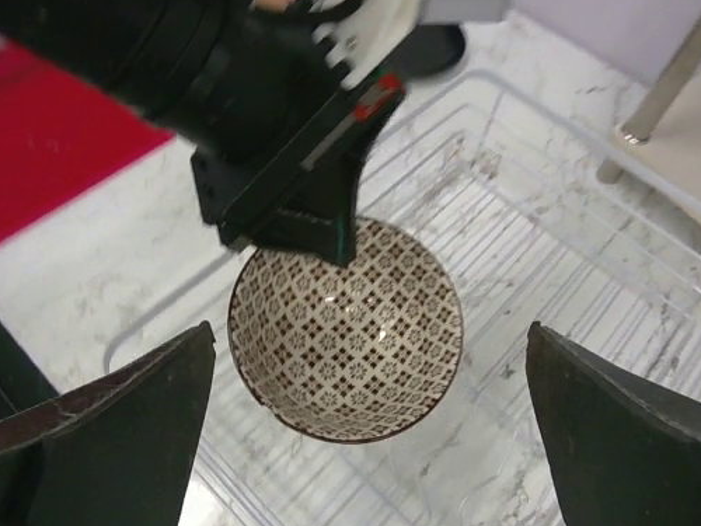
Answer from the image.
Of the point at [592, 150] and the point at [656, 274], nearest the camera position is the point at [656, 274].
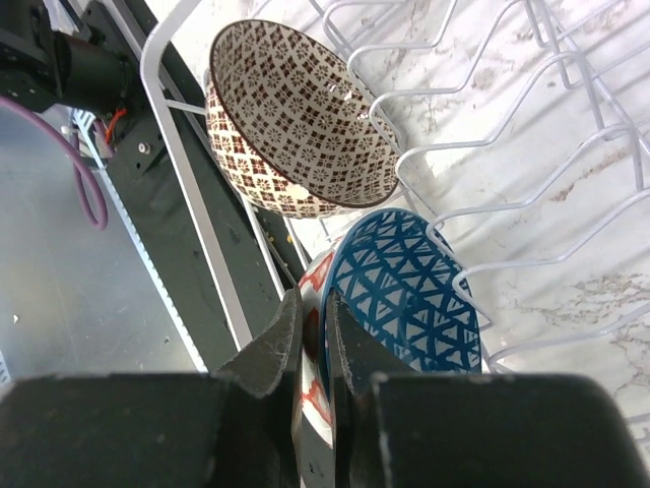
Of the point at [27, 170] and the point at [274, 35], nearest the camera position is the point at [274, 35].
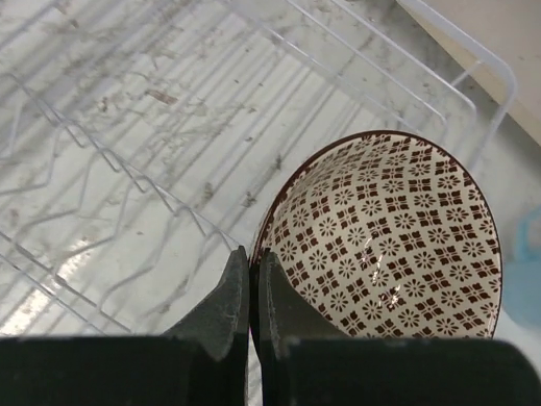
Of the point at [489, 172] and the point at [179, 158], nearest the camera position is the point at [179, 158].
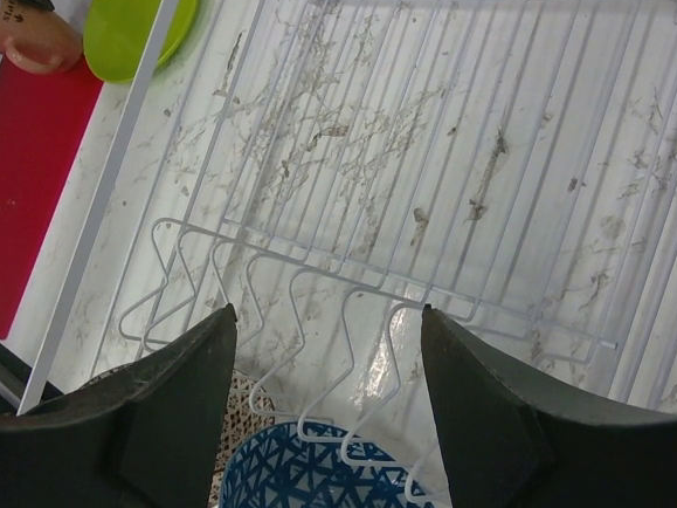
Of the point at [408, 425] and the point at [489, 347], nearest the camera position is the point at [489, 347].
